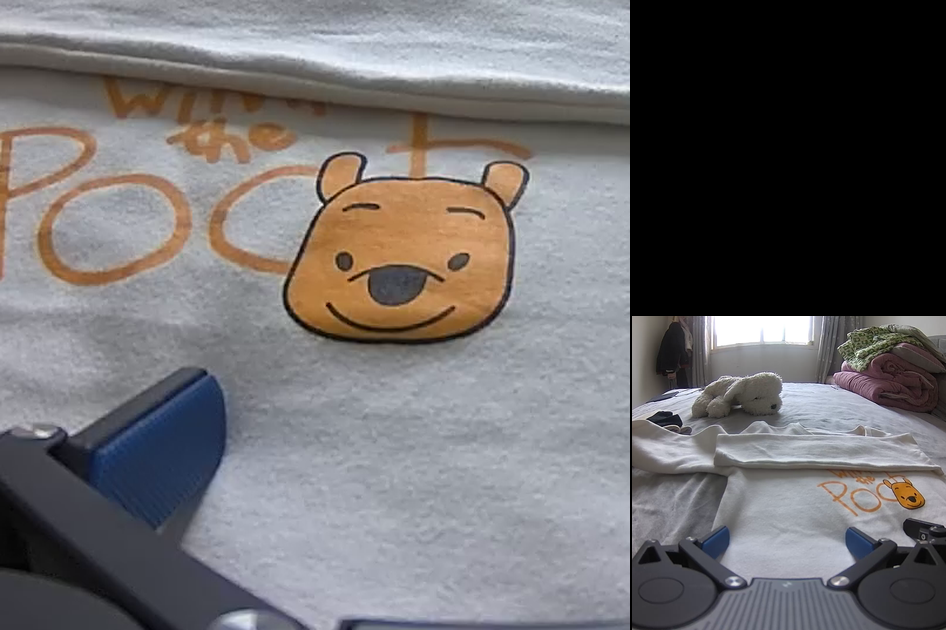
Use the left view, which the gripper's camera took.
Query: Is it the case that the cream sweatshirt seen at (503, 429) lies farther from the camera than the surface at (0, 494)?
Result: Yep
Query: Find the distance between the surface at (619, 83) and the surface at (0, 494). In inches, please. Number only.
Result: 7
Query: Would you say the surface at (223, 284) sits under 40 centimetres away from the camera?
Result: Yep
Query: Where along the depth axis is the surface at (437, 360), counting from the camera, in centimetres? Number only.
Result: 15
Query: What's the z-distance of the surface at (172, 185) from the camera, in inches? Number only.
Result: 8
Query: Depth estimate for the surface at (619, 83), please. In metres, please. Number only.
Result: 0.21
